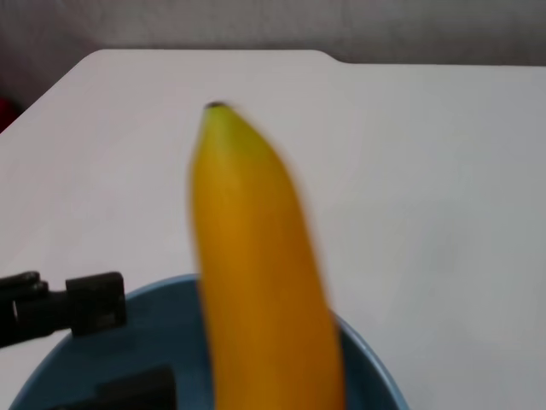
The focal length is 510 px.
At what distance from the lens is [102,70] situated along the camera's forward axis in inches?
29.59

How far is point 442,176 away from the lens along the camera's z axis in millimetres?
405

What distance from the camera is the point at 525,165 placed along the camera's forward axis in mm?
387

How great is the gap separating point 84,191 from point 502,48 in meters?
0.440

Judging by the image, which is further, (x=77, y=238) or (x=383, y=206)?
(x=77, y=238)

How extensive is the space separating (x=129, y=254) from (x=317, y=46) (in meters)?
0.321

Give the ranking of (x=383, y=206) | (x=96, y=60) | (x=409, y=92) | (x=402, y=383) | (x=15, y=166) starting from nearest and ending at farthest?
1. (x=402, y=383)
2. (x=383, y=206)
3. (x=409, y=92)
4. (x=15, y=166)
5. (x=96, y=60)

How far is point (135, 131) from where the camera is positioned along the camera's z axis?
0.601 meters

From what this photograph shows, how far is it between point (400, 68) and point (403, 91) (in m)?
0.040

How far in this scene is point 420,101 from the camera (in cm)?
47.9

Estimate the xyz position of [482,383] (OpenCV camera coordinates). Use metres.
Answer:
(0.112, 0.097, 0.286)

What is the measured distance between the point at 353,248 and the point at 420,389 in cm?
11.5

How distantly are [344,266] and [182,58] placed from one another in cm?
44.0

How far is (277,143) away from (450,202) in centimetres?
18.4

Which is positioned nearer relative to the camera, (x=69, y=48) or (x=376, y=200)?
(x=376, y=200)

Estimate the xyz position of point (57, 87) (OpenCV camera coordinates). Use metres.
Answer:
(-0.322, -0.173, 0.759)

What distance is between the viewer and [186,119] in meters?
0.586

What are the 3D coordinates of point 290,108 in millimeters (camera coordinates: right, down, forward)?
(12, -102, 538)

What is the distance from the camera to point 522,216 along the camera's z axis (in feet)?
1.165

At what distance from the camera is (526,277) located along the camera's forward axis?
322 mm

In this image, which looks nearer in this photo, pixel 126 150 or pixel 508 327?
pixel 508 327

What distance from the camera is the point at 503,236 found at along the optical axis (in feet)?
1.143

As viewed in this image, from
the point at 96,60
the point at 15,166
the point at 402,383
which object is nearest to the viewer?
the point at 402,383
